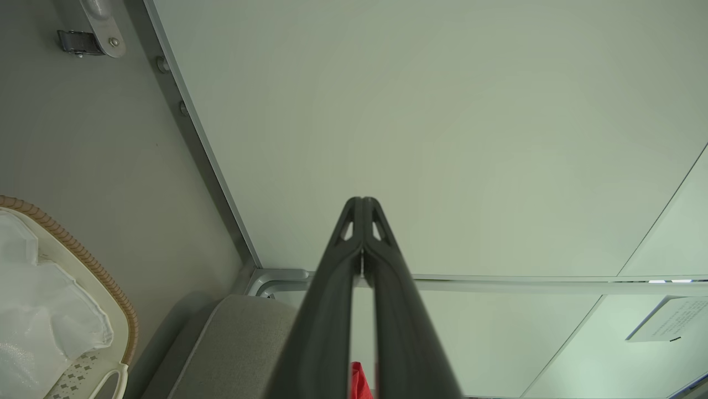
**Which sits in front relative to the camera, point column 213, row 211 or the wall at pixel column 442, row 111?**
Measured from the camera, the closer of point column 213, row 211 and the wall at pixel column 442, row 111 is the wall at pixel column 442, row 111.

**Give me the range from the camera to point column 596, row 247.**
Point column 596, row 247 is at a depth of 69.8 cm.

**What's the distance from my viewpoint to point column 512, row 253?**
From the viewpoint of this photo, point column 512, row 253 is 74.8 cm away.

